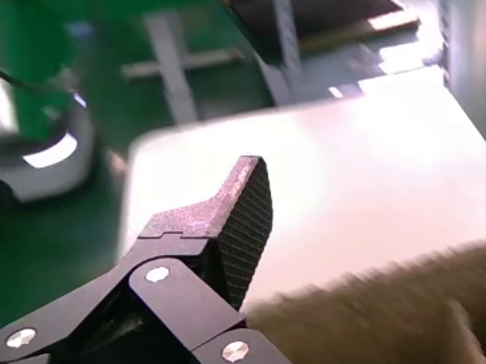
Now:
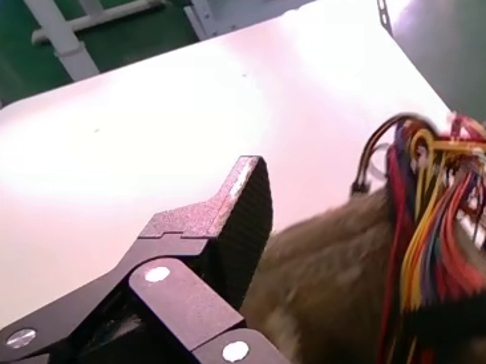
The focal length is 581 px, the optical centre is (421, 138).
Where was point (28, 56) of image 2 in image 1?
[117, 88]
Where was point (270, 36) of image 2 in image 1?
[369, 105]
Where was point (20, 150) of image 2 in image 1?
[165, 172]
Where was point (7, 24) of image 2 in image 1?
[99, 59]
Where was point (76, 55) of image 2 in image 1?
[181, 96]
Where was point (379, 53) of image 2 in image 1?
[460, 131]
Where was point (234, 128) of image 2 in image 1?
[340, 177]
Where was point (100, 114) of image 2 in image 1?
[229, 151]
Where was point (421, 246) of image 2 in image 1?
out of view
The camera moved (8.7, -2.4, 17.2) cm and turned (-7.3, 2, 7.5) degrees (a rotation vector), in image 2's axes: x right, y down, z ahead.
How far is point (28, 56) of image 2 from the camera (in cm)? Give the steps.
In image 1: (117, 88)
Lens distortion: small
Without the rotation = (117, 88) rotated by (7.3, -2, -7.5) degrees = (77, 54)
Disparity in x = 77 - 28 = 49 px
Pixels from centre = 77 - 421 = -344 px
Depth = (focal length × move right - pixels from centre × move ahead) / disparity = (581 × 8.7 - (-344) × 17.2) / 49 = (5054.7 - (-5916.8)) / 49 = 10971.5 / 49 = 223.9 cm
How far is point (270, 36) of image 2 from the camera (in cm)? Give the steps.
In image 1: (369, 105)
Lens distortion: small
Without the rotation = (369, 105) rotated by (7.3, -2, -7.5) degrees = (339, 38)
Disparity in x = 339 - 270 = 69 px
Pixels from centre = 339 - 421 = -82 px
Depth = (focal length × move right - pixels from centre × move ahead) / disparity = (581 × 8.7 - (-82) × 17.2) / 69 = (5054.7 - (-1410.4)) / 69 = 6465.1 / 69 = 93.7 cm
